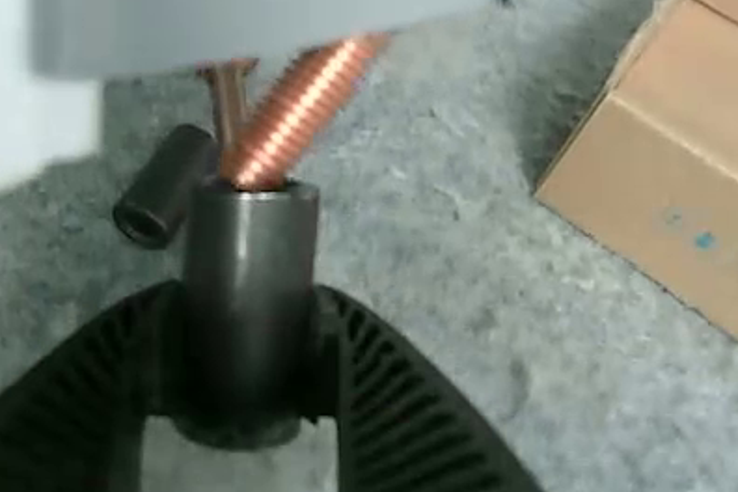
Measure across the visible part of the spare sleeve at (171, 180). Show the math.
True size ≈ 3.9 cm
Endpoints: (131, 241), (205, 131)
Apparent size = √((205 − 131)² + (241 − 131)²) = 133 px
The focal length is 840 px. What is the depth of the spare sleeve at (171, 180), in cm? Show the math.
Distance from the camera = focal length × true size / apparent size = 840 × 3.9 / 133 = 24.6 cm
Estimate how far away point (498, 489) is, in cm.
8.4
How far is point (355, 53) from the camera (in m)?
0.118
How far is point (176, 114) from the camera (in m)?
0.264
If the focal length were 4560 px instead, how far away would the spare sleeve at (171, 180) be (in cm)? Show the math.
Distance from the camera = focal length × true size / apparent size = 4560 × 3.9 / 133 = 133.7 cm
